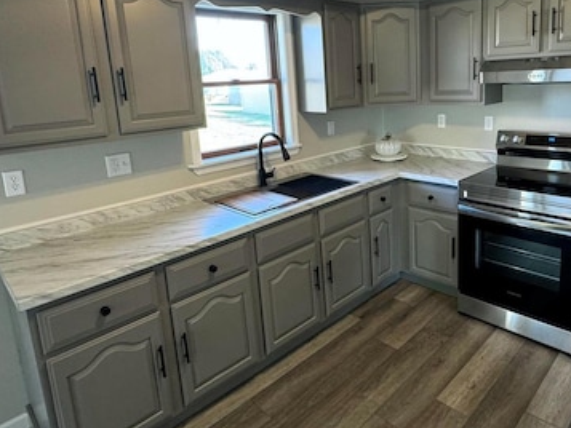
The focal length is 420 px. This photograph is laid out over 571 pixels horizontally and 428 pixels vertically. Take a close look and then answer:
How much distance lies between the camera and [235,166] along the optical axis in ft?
9.01

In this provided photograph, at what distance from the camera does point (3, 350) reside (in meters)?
2.26

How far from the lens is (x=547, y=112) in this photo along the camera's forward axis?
253cm

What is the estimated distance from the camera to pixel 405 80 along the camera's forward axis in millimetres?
2879

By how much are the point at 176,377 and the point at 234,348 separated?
29 centimetres

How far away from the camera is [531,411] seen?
198cm

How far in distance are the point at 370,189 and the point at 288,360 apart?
1.13 meters

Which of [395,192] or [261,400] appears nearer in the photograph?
[261,400]

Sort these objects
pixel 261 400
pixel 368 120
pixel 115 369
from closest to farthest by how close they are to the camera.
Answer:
1. pixel 115 369
2. pixel 261 400
3. pixel 368 120

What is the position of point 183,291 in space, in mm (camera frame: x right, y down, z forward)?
(-429, 321, 2057)

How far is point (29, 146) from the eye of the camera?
1847 mm

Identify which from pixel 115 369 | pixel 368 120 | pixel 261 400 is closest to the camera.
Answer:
pixel 115 369

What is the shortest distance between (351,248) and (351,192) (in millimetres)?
375

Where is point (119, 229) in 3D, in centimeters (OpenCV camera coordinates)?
(-79, 5, 227)

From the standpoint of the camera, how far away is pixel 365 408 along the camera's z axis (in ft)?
7.15

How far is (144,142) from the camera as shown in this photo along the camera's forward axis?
7.80 ft

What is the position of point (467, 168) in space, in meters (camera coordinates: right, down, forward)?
(1.32, -0.33, 2.85)

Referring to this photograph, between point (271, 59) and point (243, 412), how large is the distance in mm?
2101

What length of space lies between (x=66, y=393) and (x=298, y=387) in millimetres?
1043

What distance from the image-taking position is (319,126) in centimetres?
313

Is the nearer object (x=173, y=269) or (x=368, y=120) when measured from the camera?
(x=173, y=269)

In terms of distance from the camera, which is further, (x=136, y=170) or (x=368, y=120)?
(x=368, y=120)

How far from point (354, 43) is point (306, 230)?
4.64 ft
